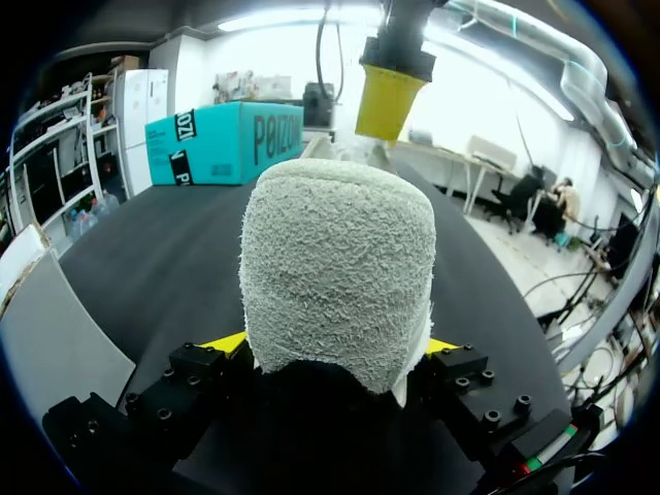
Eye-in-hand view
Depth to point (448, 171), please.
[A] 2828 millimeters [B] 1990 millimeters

A

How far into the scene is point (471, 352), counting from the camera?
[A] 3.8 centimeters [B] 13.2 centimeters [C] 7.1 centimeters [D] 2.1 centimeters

C

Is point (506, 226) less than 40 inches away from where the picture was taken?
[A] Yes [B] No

B

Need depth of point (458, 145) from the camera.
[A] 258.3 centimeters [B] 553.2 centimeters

A

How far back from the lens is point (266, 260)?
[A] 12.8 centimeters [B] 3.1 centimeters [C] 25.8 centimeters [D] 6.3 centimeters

D

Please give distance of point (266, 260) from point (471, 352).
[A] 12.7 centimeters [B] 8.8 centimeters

B

